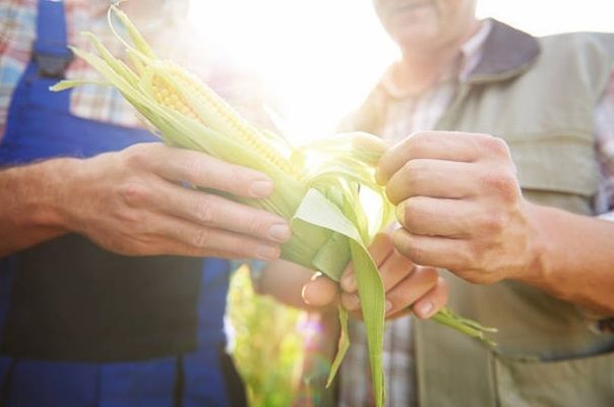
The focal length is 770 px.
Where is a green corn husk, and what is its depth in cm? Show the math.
Pixel: (290, 168)
Edges: (85, 34), (491, 342)
Span in the image = sqrt((491 - 85)^2 + (342 - 34)^2) = 510 px
Physical span: about 45.4 cm
Depth = focal length * physical span / span in the image = 770 * 45.4 / 510 = 68.5 cm
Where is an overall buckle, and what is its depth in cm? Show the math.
Pixel: (53, 64)
Edges: (39, 66), (72, 59)
Span in the image = sqrt((72 - 39)^2 + (66 - 59)^2) = 34 px
Physical span: about 3.8 cm
Depth = focal length * physical span / span in the image = 770 * 3.8 / 34 = 86.1 cm
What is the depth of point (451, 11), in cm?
104.9
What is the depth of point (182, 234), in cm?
70.0
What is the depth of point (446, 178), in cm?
64.2
